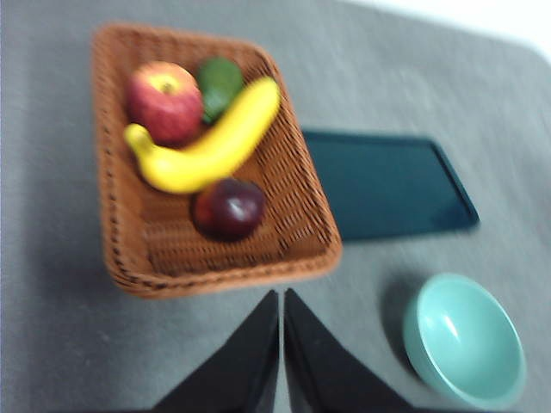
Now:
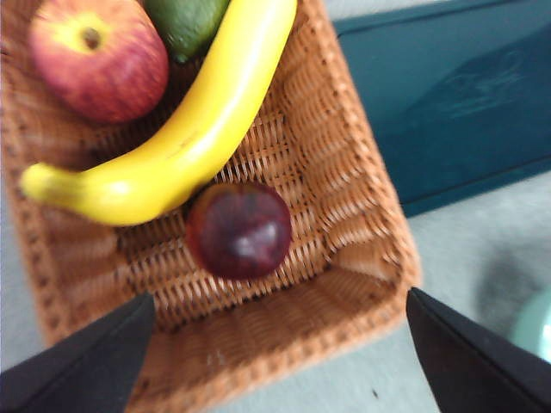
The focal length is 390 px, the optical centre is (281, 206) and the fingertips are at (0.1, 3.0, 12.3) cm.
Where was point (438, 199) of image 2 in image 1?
[354, 241]
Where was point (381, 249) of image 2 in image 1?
[317, 233]
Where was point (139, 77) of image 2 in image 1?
[187, 113]
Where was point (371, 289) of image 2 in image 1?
[309, 254]
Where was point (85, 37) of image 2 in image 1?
[164, 86]
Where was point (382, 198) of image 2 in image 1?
[320, 201]
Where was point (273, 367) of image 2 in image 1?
[245, 276]
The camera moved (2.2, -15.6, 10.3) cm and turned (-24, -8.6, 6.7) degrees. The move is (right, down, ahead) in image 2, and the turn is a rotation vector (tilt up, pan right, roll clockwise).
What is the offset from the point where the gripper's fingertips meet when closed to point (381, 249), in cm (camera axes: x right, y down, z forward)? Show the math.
Same point in image 1: (317, 233)
Lens distortion: small
With the camera's turn undone = (317, 233) rotated by (24, 8.6, -6.7) degrees = (375, 53)
Disparity in y = 53 - 249 = -196 px
Pixels from centre = 53 - 206 = -153 px
Depth = (focal length * move down - pixels from centre * move ahead) / disparity = (390 * (-15.6) - (-153) * 10.3) / (-196) = (-6084 - (-1575.9)) / (-196) = -4508.1 / (-196) = 23.0 cm
Right of the camera = (x - centre x) * depth / focal length = (381 - 281) * 23.0 / 390 = 5.9 cm
Down from the camera = (y - centre y) * depth / focal length = (249 - 206) * 23.0 / 390 = 2.5 cm
From the fingertips = (right, down, depth) - fingertips = (5.9, 2.5, 23.0) - (0.1, 3.0, 12.3) = (5.8, -0.5, 10.7) cm
If I closed now, would that point be between the fingertips? no
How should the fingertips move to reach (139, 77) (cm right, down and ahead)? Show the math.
Same point in image 1: (187, 113)
Lens distortion: small
With the camera's turn undone = (187, 113) rotated by (24, 8.6, -6.7) degrees = (212, -74)
Disparity in y = -74 - 77 = -151 px
Pixels from centre = -74 - 206 = -280 px
Depth = (focal length * move down - pixels from centre * move ahead) / disparity = (390 * (-15.6) - (-280) * 10.3) / (-151) = (-6084 - (-2884)) / (-151) = -3200 / (-151) = 21.2 cm
Right of the camera = (x - centre x) * depth / focal length = (139 - 281) * 21.2 / 390 = -7.7 cm
Down from the camera = (y - centre y) * depth / focal length = (77 - 206) * 21.2 / 390 = -7.0 cm
From the fingertips = (right, down, depth) - fingertips = (-7.7, -7.0, 21.2) - (0.1, 3.0, 12.3) = (-7.8, -10.0, 8.9) cm
If I closed now, would that point be between the fingertips? no
